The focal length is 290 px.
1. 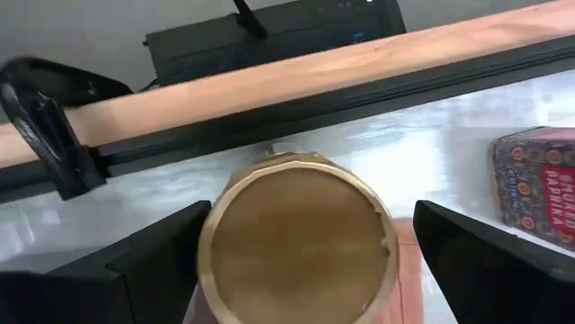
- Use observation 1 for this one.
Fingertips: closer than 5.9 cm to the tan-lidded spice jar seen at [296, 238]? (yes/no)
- yes
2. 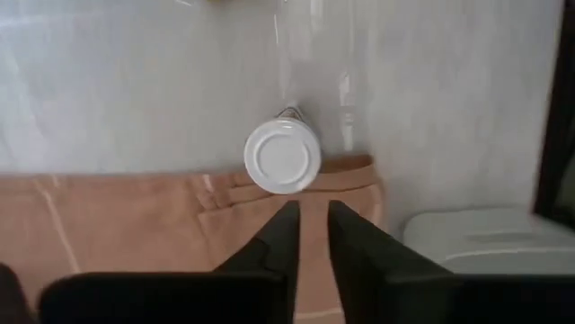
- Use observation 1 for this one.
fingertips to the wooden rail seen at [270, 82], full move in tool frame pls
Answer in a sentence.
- Travel 2.2 cm to the left, 4.2 cm up and 8.7 cm forward.
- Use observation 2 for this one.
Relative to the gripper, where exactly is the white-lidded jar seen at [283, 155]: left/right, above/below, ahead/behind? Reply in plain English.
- 1.4 cm to the left, 0.4 cm up and 6.2 cm forward, gripper frame.
